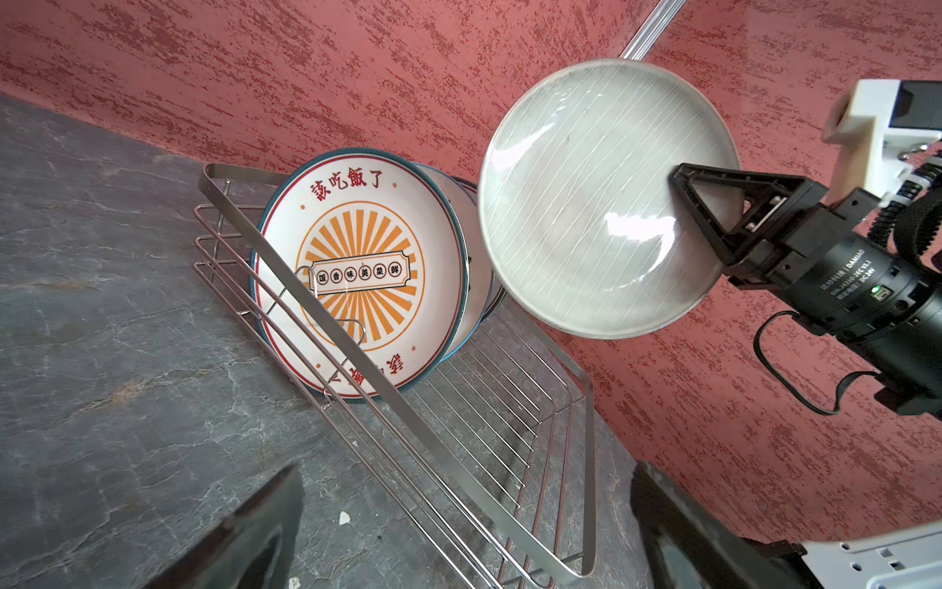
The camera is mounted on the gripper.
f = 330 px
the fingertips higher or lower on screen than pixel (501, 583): Higher
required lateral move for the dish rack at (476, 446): Right
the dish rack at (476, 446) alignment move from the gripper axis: 14 millimeters right, 243 millimeters down
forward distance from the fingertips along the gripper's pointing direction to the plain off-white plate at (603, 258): 196 millimeters
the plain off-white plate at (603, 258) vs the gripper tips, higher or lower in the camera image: Higher
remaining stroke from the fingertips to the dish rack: 215 millimeters
